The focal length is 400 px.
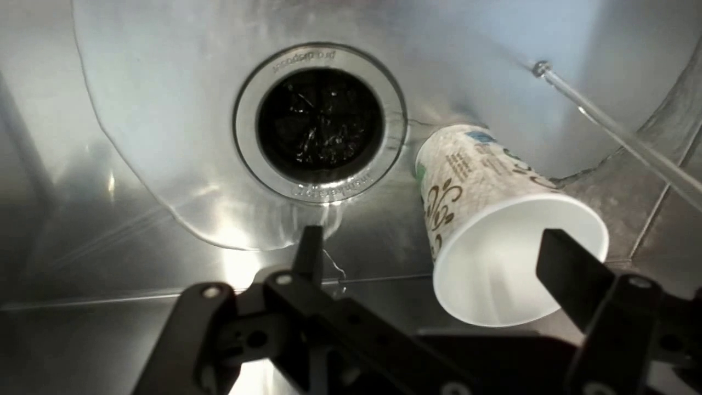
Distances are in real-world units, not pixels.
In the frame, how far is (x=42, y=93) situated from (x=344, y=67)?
0.183 meters

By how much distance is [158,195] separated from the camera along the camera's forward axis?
288 mm

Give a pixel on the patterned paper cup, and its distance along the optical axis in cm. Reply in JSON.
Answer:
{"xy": [482, 184], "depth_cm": 20.3}

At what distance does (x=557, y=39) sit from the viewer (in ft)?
0.862

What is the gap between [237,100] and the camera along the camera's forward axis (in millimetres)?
261

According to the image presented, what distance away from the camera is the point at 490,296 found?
8.86 inches

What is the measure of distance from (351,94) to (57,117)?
185 mm

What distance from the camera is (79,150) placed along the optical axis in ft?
0.863

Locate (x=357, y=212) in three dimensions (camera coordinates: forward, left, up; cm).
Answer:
(31.9, -0.3, -1.1)

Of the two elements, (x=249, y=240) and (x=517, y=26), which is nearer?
(x=517, y=26)

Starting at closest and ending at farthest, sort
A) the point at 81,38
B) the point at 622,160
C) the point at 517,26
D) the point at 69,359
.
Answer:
the point at 81,38 < the point at 517,26 < the point at 69,359 < the point at 622,160

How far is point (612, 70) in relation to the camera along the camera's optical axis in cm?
27.8

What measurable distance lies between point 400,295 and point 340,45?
20.7 cm

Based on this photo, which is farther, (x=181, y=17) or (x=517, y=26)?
(x=517, y=26)

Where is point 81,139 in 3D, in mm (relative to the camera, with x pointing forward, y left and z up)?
(260, 175, 39)

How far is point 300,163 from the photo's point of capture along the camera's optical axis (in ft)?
0.982

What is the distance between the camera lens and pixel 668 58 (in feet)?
0.907

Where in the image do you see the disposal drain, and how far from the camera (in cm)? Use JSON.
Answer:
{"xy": [321, 126], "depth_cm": 29.0}

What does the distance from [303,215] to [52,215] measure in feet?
0.577
